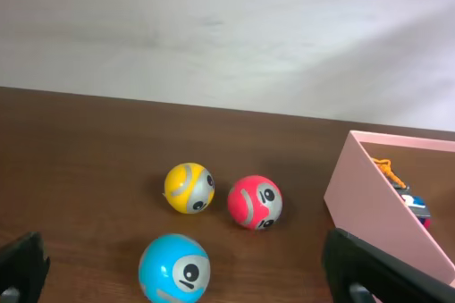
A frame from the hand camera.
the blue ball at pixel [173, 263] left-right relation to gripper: left
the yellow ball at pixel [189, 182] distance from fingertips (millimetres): 226
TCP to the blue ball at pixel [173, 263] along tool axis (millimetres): 87
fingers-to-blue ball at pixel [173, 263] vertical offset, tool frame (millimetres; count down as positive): 107
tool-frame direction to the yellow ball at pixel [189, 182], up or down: down
